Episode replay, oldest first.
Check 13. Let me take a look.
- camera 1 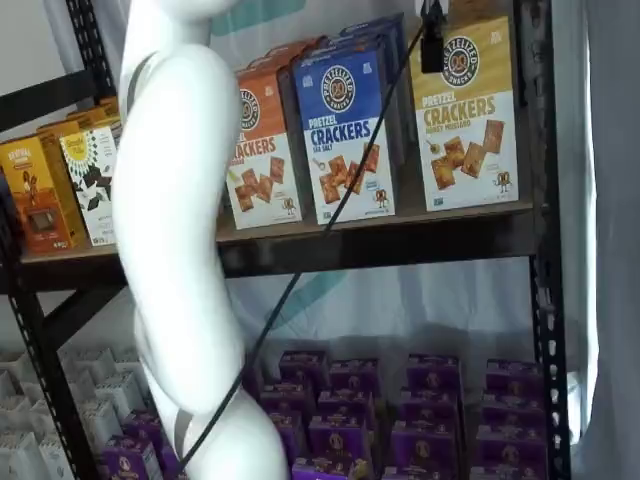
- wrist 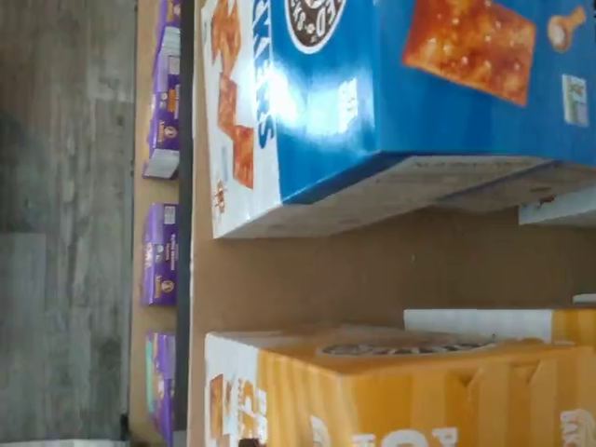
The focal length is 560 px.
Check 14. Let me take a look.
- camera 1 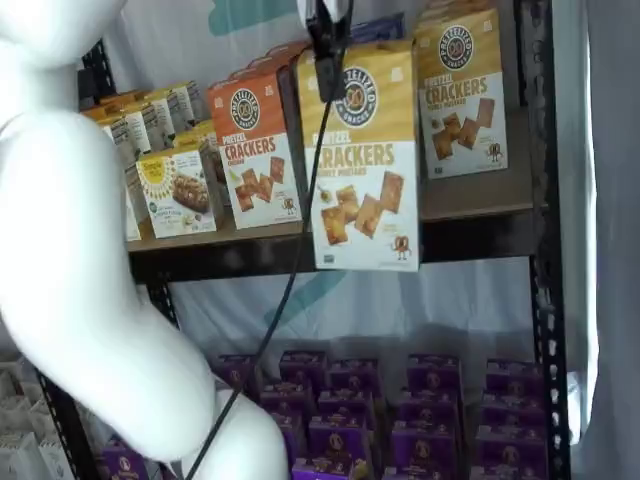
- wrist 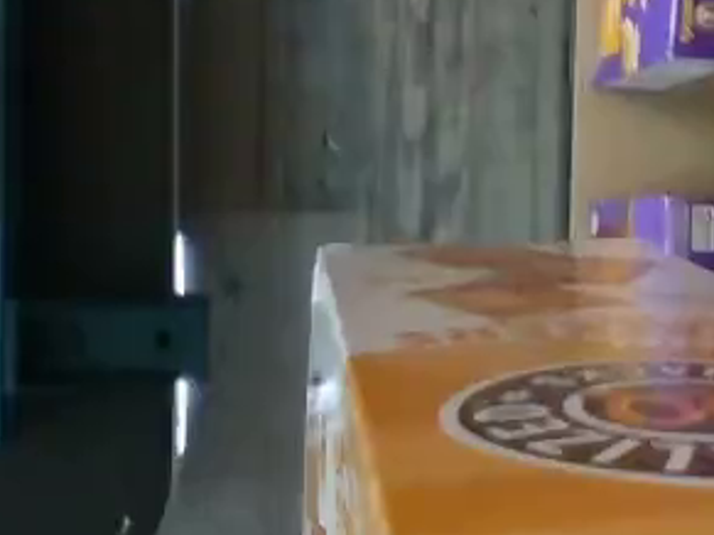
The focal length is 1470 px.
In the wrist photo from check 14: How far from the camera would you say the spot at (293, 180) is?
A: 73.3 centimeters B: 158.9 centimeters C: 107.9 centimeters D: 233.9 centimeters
C
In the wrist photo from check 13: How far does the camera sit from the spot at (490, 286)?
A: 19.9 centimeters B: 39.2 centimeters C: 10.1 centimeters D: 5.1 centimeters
B
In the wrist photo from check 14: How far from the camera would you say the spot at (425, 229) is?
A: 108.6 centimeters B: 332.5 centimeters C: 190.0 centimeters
A
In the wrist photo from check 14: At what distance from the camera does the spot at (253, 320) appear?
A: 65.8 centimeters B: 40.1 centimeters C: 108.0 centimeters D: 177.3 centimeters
C
